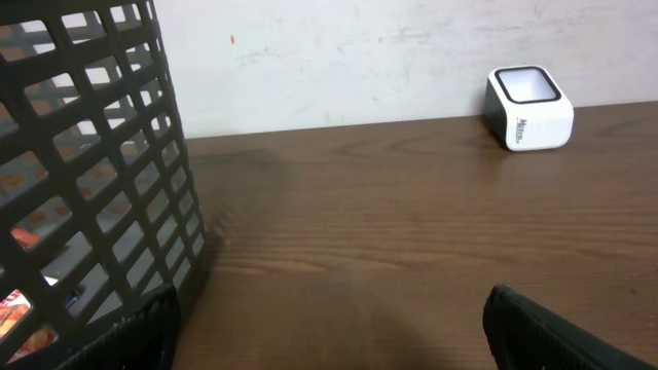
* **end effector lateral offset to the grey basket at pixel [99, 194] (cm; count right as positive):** -12.5
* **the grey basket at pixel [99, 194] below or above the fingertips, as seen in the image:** above
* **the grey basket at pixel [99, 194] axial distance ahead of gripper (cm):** 8.7
